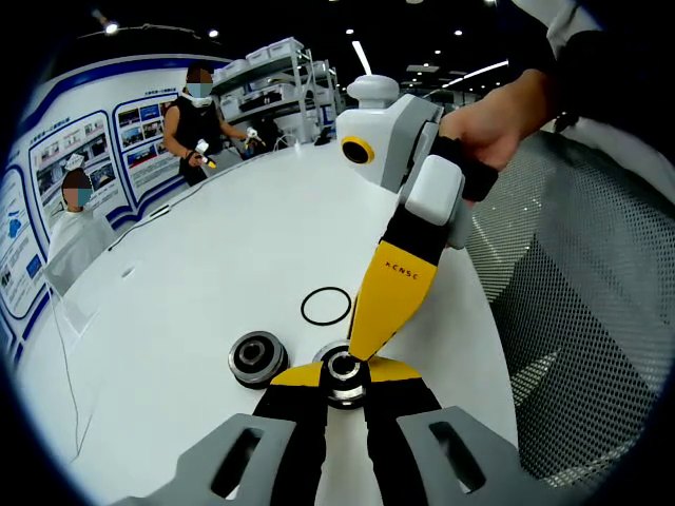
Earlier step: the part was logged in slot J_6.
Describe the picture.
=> Yellow-tipped grippers work on a small round metal part on a white table, with a thin black ring and another round part nearby and two people in the background.
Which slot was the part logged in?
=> Slot J_6
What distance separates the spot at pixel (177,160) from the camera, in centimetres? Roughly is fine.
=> around 174 cm
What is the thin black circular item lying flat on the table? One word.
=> Ring
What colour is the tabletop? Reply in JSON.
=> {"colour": "white"}
